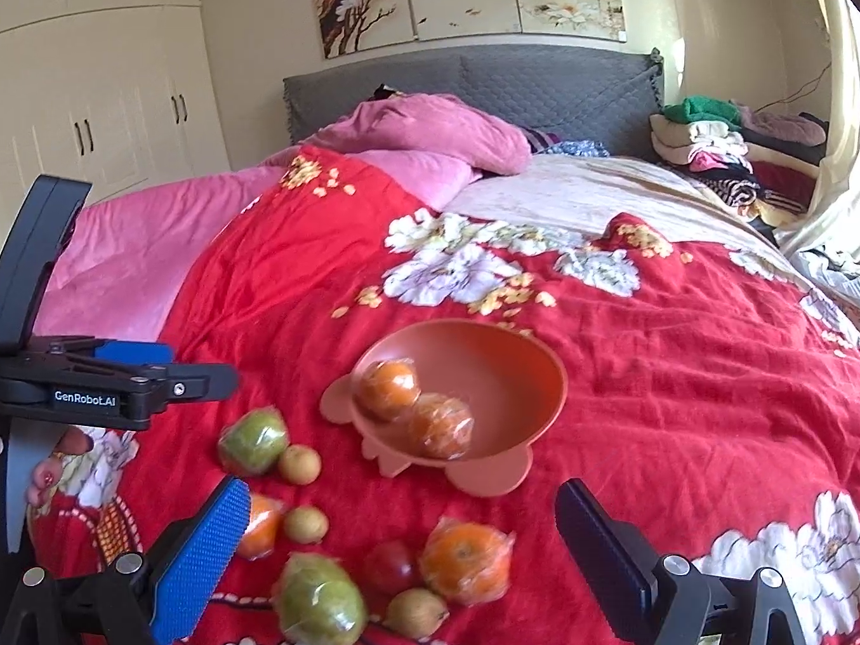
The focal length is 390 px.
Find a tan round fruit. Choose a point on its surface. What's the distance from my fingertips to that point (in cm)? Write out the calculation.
Where the fingertips would meet: pixel (404, 482), depth ≈ 12.9 cm
Tan round fruit: pixel (298, 463), depth ≈ 23.7 cm
Forward = object depth − fingertip depth = 23.7 − 12.9 = 10.8 cm
Right of the fingertips ≈ -6.6 cm
Down from the fingertips ≈ 1.9 cm
Total distance = √(forward² + right² + down²) = √(10.8² + (-6.6)² + 1.9²) = 12.8 cm
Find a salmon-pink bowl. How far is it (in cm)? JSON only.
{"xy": [513, 383], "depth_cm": 27.7}
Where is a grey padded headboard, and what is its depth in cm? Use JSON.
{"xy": [573, 93], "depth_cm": 142.6}
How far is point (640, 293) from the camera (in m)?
0.361
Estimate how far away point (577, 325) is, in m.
0.319
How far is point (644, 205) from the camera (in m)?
0.701
